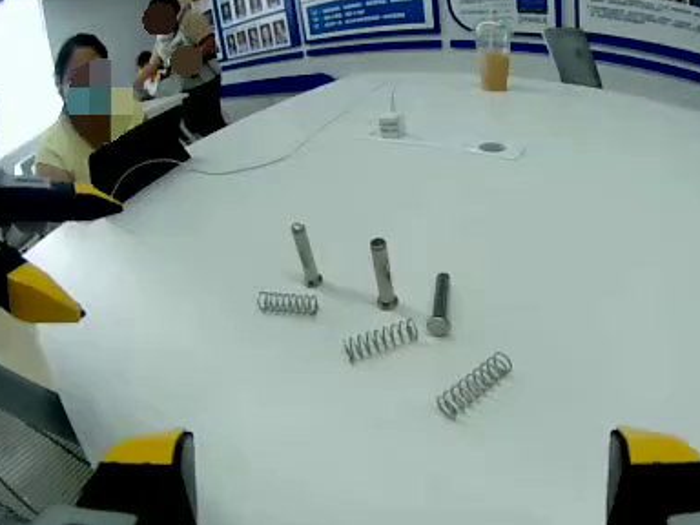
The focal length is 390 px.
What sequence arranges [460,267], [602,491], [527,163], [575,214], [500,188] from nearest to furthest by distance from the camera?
[602,491]
[460,267]
[575,214]
[500,188]
[527,163]

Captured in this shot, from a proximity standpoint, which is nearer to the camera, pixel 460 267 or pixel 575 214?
pixel 460 267

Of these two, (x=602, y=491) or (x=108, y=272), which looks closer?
(x=602, y=491)

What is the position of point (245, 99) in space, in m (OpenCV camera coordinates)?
(-1.139, -1.680, 3.658)

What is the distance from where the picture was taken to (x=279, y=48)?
2.945 metres

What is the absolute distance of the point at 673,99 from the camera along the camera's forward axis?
1.357 metres

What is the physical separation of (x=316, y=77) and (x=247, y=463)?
10.413ft

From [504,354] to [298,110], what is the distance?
0.842m

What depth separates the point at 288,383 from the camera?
0.255 m

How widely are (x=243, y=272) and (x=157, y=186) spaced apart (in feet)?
1.386

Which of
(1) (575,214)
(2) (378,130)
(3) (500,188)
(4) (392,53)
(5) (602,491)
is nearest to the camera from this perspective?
(5) (602,491)

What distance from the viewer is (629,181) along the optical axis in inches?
15.27

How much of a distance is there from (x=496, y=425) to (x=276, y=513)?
5.41 inches

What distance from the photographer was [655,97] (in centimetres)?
143.1

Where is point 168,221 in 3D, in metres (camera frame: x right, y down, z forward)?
(-0.268, -0.058, 0.517)

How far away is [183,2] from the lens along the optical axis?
3.343 meters

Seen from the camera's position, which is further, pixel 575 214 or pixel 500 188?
pixel 500 188

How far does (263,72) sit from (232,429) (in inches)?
142.94

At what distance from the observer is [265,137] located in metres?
0.754

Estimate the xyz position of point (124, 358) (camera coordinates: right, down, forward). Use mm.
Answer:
(-210, 87, 302)

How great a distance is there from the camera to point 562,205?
14.60 inches

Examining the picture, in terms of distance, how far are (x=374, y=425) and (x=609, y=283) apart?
0.723ft

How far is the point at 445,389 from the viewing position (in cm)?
22.8
